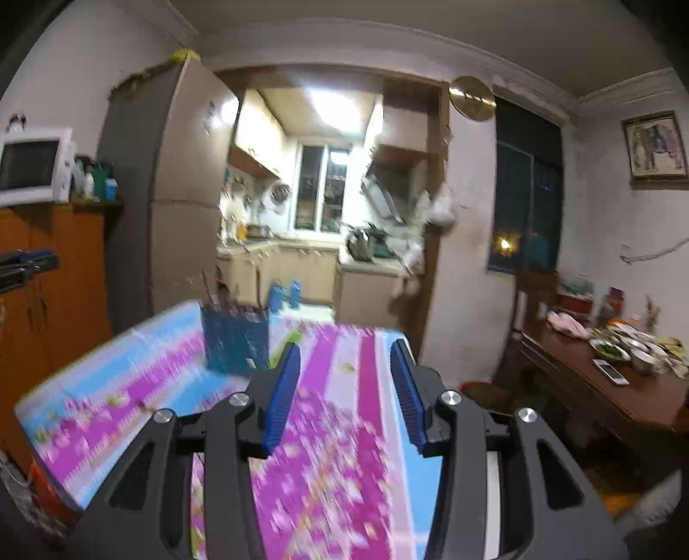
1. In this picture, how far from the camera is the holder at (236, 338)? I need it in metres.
around 0.47 metres
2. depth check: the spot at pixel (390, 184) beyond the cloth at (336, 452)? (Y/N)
Y
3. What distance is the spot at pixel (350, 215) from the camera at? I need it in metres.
around 3.72 metres
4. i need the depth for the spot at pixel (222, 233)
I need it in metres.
around 2.60 metres
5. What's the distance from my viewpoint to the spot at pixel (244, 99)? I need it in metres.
around 1.74 metres
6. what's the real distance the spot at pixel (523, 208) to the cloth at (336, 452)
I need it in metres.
around 2.00 metres
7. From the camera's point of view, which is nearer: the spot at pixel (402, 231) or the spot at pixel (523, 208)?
the spot at pixel (523, 208)
